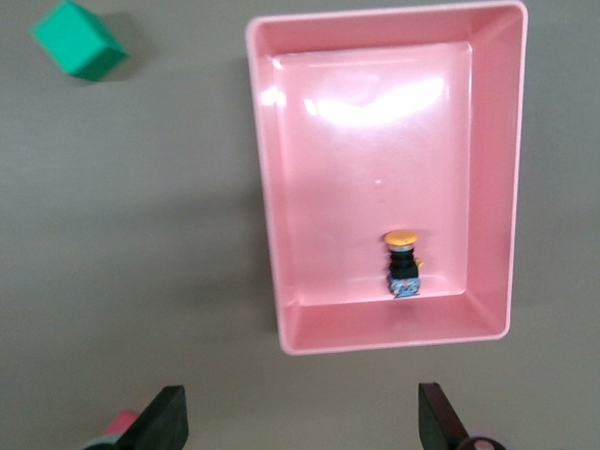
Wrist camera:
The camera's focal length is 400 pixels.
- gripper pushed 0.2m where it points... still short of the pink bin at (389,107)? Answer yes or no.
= yes
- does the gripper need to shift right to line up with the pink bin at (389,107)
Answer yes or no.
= yes
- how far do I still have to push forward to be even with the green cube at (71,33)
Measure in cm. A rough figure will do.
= 24
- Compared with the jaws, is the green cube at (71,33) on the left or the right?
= left
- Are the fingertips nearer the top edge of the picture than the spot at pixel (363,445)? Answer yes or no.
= yes
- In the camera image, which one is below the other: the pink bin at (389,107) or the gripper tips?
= the gripper tips
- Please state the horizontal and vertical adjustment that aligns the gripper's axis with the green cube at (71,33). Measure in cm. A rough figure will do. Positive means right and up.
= (-23, 24)
